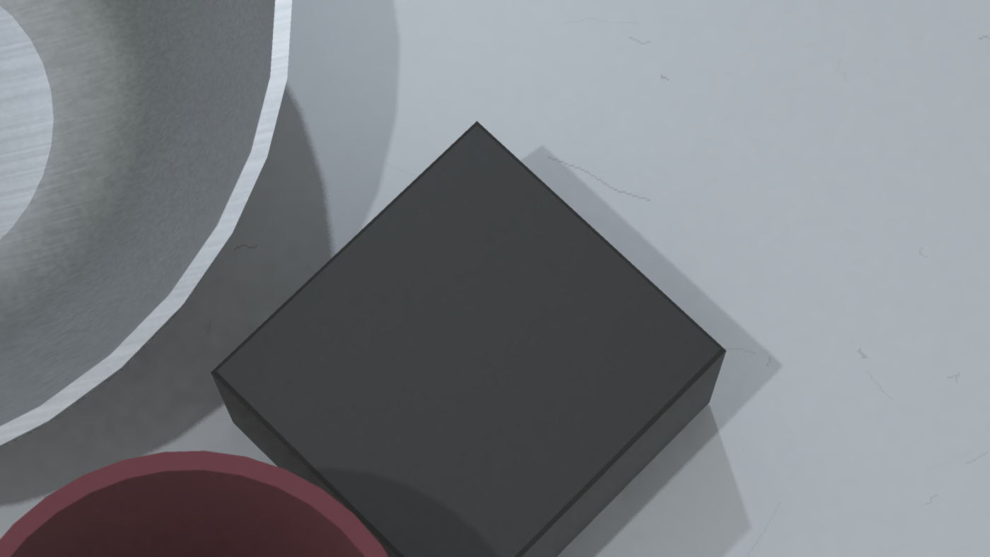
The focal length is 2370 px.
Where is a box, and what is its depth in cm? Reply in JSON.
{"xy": [472, 367], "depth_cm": 41.8}
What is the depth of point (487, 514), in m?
0.41
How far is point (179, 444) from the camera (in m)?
0.45
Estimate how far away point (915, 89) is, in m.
0.47
